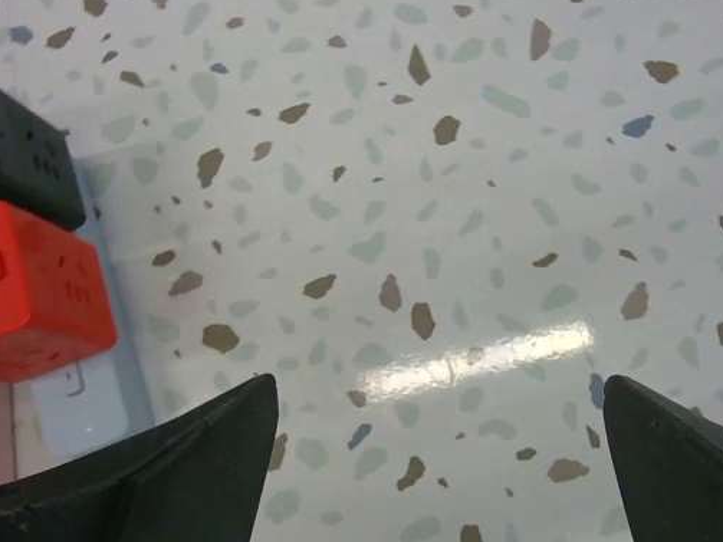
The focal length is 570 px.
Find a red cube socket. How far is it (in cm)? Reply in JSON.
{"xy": [40, 306], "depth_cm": 23.6}
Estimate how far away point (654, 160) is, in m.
0.322
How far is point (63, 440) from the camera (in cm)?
27.9
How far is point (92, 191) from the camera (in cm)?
33.1
